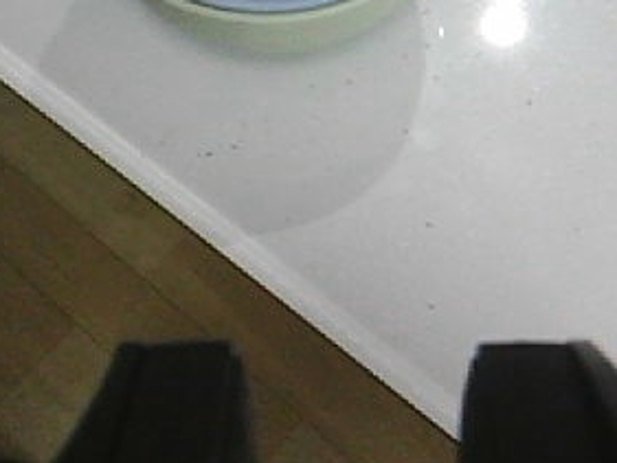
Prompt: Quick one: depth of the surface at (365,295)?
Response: 36.2 cm

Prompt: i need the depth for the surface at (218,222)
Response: 37.3 cm

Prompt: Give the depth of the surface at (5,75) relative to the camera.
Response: 39.8 cm

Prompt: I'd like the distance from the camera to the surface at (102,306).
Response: 115.5 cm

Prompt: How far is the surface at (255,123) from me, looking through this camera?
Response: 38.6 cm

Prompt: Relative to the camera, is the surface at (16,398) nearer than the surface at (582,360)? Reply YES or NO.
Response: NO

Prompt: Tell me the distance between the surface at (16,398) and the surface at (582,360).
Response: 107.8 cm

